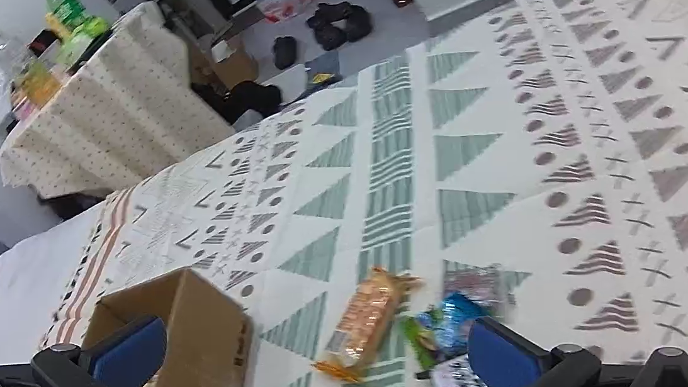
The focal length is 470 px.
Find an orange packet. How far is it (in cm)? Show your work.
Location: (366, 319)
Edges: (332, 378), (395, 274)
Size in the image = sqrt((395 - 332)**2 + (378 - 274)**2) = 122 px
Physical size ~ 9.7 cm
Distance from the camera = focal length * physical size / size in the image = 470 * 9.7 / 122 = 37.4 cm
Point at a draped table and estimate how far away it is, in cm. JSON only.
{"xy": [113, 105], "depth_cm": 99.8}
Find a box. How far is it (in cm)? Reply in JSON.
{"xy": [202, 357], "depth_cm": 36.9}
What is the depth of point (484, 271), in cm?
34.0
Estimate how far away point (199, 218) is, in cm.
70.1
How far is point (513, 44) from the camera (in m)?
0.50
